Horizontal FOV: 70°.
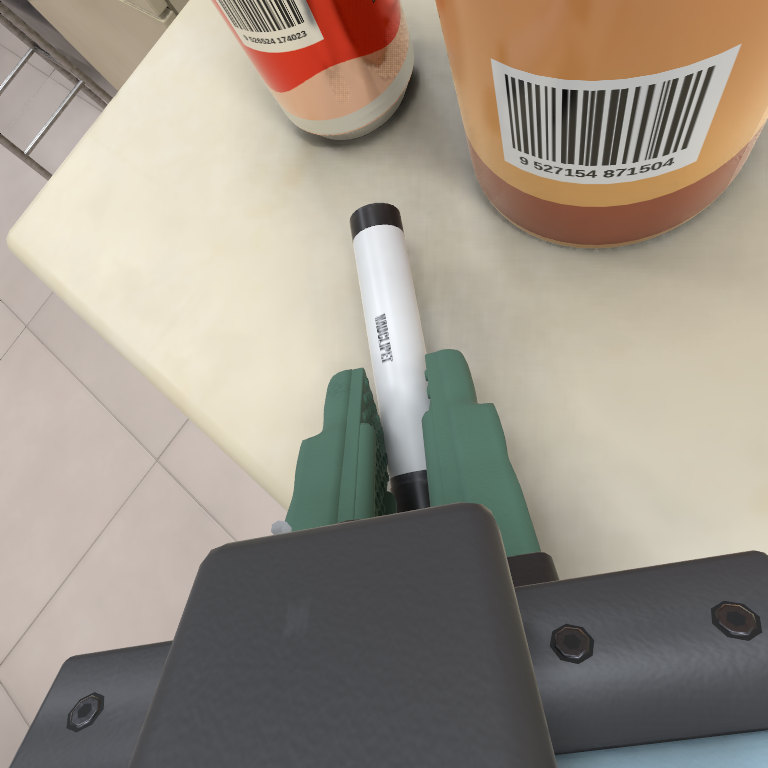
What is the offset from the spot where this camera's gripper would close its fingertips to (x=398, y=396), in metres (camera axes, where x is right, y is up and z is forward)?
(-0.002, 0.001, -0.003)

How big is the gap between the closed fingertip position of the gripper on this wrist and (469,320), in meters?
0.050

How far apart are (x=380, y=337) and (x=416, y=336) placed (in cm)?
1.1

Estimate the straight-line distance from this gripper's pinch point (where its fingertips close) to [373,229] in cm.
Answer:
5.6

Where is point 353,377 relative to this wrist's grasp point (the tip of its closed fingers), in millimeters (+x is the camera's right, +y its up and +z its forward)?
(-14, 7, -10)

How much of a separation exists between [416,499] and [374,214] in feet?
0.292

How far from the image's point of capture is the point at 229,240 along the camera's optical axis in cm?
23.3

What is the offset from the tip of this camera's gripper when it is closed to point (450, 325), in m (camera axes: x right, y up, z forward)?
(0.018, 0.026, 0.036)

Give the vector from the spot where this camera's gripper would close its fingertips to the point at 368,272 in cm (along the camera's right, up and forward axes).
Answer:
(-1.1, 3.9, 1.1)

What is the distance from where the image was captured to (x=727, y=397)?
163 mm

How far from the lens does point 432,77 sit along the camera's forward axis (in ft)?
0.731

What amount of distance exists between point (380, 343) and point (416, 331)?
11 millimetres

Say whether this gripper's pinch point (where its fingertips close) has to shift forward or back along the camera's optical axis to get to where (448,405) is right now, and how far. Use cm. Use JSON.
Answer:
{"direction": "back", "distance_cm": 3.3}

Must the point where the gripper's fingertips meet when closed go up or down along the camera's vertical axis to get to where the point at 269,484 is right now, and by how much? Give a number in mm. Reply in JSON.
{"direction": "down", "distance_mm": 32}

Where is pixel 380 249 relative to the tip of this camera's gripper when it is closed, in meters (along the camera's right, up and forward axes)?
(-0.007, 0.046, 0.011)

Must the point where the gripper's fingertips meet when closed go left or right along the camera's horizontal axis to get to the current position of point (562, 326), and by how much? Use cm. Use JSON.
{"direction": "right", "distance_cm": 5.3}

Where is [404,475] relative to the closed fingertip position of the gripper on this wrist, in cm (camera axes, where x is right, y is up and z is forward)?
(0.0, -2.0, -0.9)

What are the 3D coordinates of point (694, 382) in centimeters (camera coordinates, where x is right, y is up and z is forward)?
(9.4, 0.0, 16.7)

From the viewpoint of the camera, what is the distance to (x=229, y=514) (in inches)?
46.32

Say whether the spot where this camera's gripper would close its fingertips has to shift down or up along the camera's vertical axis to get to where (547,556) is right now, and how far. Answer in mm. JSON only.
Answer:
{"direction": "down", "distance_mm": 21}
